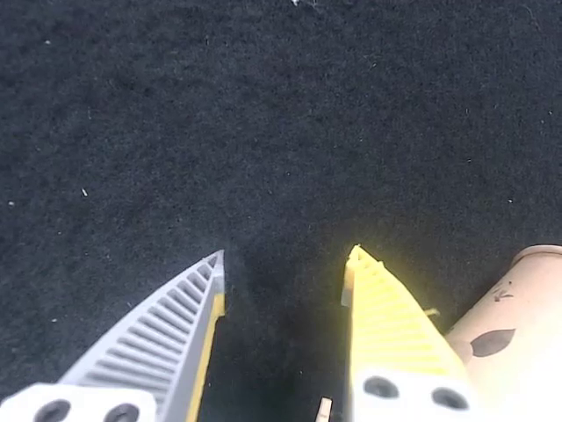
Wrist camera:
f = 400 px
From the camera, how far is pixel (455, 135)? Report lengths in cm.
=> 18.3 cm
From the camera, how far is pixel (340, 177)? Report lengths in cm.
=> 16.5 cm
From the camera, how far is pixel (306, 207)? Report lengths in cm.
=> 15.9 cm
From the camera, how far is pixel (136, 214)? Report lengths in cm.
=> 14.1 cm
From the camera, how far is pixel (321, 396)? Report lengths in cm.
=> 15.3 cm
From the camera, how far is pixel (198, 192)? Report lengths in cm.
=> 14.8 cm
